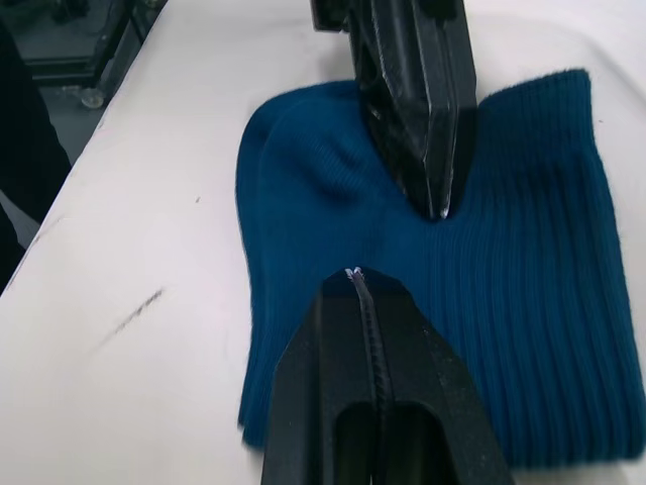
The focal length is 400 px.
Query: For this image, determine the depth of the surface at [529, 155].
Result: 10.6 centimeters.
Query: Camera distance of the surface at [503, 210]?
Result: 10.6 centimeters.
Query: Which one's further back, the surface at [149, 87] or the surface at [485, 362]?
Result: The surface at [149, 87].
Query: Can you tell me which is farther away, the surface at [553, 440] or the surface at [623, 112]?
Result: The surface at [623, 112].
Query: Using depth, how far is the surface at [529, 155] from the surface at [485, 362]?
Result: 5.9 centimeters.
